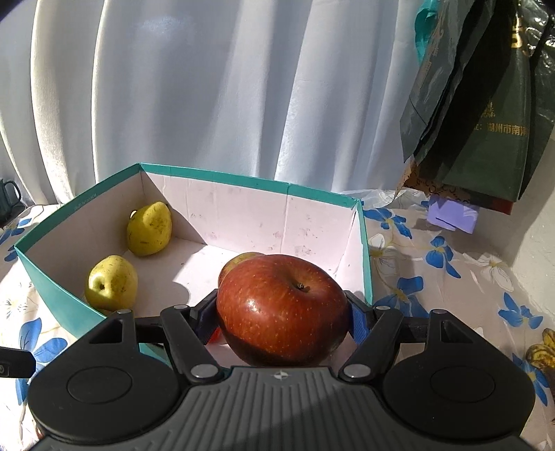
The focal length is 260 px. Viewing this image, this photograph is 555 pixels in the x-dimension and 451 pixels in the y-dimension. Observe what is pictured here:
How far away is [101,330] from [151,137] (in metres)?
0.406

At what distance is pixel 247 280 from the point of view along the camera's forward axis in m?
0.104

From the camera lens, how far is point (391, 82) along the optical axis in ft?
1.252

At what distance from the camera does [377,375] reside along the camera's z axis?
0.177ft

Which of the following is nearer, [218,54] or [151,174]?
[151,174]

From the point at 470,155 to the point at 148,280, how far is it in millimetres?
420

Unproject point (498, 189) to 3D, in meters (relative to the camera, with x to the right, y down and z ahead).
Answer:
(0.252, -0.051, 0.217)

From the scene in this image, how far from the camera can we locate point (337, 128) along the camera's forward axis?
431 millimetres

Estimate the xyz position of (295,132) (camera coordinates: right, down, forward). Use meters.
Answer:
(0.026, -0.180, 0.434)

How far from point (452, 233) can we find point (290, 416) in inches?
20.55

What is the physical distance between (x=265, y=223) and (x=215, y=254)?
0.081 metres

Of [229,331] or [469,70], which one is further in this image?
[469,70]

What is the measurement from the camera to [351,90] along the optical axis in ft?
1.268

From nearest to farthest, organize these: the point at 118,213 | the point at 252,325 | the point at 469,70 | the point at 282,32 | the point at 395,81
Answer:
the point at 252,325 < the point at 469,70 < the point at 118,213 < the point at 282,32 < the point at 395,81

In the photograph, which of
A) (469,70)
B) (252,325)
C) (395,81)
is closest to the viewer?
(252,325)

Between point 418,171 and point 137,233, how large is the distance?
0.383m

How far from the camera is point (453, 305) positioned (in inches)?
11.18

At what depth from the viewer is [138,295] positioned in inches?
10.09

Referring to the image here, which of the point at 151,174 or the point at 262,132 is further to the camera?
the point at 262,132

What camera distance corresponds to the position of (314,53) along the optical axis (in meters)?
0.348

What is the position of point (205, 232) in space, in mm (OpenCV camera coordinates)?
(-100, -1, 335)

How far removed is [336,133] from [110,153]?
0.407 metres

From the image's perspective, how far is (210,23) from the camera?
295mm
